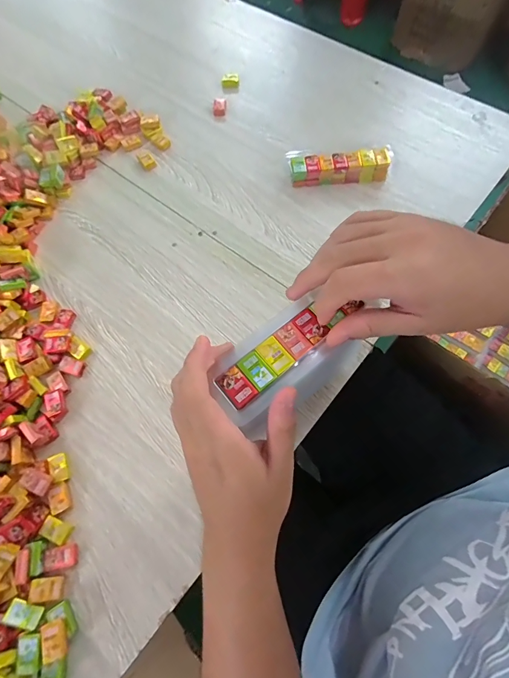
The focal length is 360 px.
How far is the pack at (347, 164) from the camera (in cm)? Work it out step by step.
Endpoints: (290, 171), (391, 163)
Real span ~ 13.3 cm
Span in pixels = sqrt((391 - 290)**2 + (171 - 163)**2) = 101 px
Distance from the camera = focal length * real span / span in pixels = 360 * 13.3 / 101 = 47.4 cm
